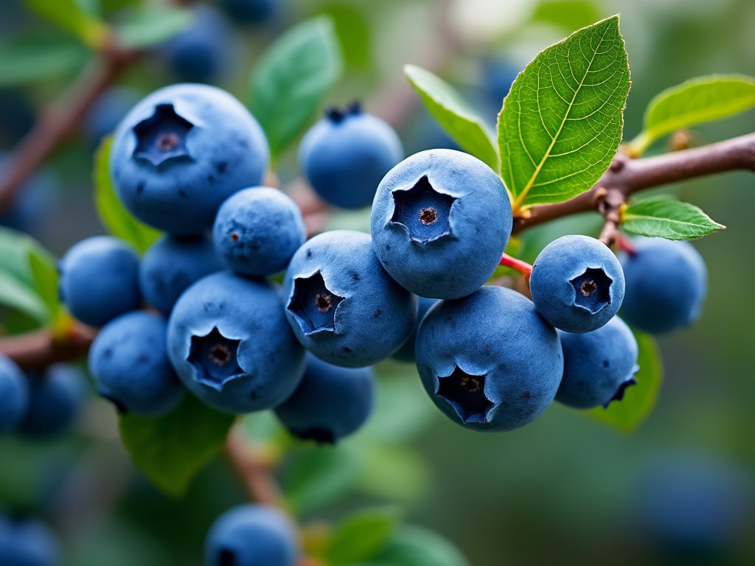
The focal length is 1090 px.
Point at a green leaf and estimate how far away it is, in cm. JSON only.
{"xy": [565, 117], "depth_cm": 10.6}
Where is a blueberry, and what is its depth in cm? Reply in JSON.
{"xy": [186, 155], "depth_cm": 11.5}
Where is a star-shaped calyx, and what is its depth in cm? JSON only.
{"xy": [422, 211], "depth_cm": 10.0}
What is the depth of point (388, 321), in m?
0.104
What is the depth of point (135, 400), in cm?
12.1
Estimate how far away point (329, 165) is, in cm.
14.2
